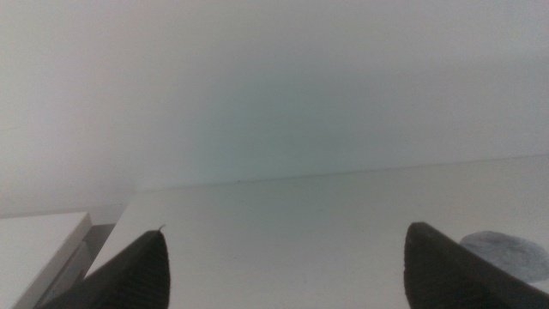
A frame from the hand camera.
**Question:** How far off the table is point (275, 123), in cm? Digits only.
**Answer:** 10.1

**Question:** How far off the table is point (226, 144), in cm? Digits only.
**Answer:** 7.1

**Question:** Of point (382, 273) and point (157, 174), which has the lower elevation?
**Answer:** point (382, 273)

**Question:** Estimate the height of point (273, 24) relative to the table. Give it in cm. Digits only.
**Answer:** 25.3

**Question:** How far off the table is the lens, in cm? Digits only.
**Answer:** 28.3

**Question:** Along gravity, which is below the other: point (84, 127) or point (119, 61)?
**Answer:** point (84, 127)

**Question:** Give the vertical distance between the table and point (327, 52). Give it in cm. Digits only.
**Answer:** 20.6

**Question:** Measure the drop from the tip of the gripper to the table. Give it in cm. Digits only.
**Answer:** 21.2

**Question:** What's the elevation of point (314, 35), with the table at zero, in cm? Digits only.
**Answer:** 23.3

